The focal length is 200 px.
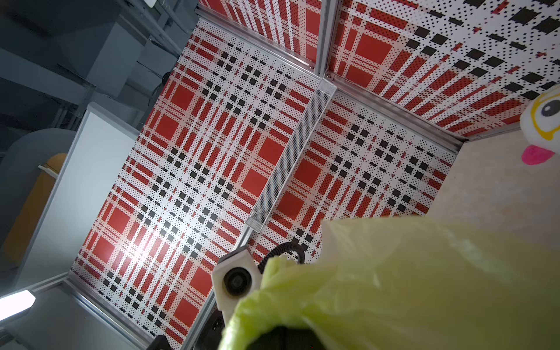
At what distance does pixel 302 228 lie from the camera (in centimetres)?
65.0

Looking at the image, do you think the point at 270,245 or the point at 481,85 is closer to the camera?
the point at 481,85

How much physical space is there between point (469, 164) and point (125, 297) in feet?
3.820

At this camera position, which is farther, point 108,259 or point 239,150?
point 108,259

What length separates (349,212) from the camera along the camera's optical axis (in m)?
0.635

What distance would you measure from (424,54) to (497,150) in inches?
9.96

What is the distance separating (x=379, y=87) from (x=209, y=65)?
58.4cm

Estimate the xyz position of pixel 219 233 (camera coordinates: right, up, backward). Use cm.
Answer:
(-21.8, -20.0, -68.5)

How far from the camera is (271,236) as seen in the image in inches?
26.05

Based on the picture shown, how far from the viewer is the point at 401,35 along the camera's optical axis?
40.1 cm

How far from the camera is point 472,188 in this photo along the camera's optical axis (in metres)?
0.440

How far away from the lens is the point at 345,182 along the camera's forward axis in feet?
2.103

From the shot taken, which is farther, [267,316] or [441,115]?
[441,115]

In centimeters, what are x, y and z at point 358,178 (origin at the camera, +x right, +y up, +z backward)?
(25.0, -1.9, -63.7)

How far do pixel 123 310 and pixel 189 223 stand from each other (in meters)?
0.400

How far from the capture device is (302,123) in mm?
631

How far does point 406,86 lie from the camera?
520 mm

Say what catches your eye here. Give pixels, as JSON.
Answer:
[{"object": "bag", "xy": [394, 288]}]
